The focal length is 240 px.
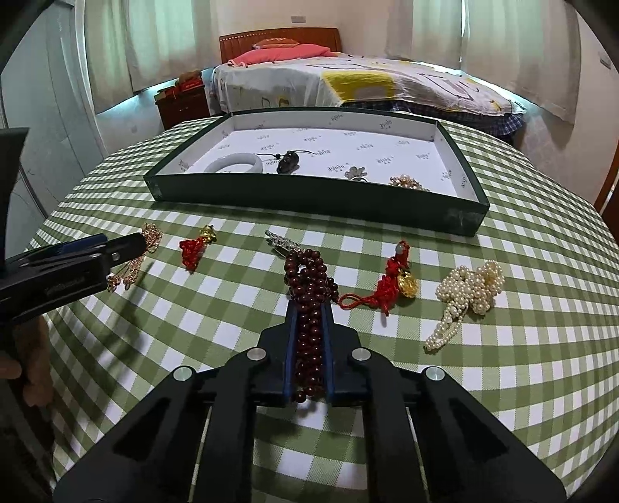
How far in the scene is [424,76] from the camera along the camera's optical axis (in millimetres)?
710

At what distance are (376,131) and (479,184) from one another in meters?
0.197

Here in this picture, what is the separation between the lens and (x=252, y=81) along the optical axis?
2.749ft

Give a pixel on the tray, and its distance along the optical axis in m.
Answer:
(309, 195), 0.179 m

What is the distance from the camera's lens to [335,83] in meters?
0.469

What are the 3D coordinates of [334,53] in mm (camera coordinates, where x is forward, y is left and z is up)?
(1664, -232, 1825)

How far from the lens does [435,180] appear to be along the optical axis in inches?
8.75

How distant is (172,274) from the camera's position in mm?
159

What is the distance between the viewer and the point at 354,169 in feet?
0.688

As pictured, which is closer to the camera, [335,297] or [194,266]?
[335,297]

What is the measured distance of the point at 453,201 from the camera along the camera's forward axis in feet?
0.480

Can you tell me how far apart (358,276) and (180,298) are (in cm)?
12.1

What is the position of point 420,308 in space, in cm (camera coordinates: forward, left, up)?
(13.1, -6.7, -3.6)

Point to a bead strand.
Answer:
(309,293)

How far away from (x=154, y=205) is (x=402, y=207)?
0.824 feet

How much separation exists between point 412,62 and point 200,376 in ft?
7.172

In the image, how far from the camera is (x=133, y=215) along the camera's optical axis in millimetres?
219

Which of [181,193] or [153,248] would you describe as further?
[181,193]

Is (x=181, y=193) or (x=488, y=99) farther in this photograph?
(x=488, y=99)
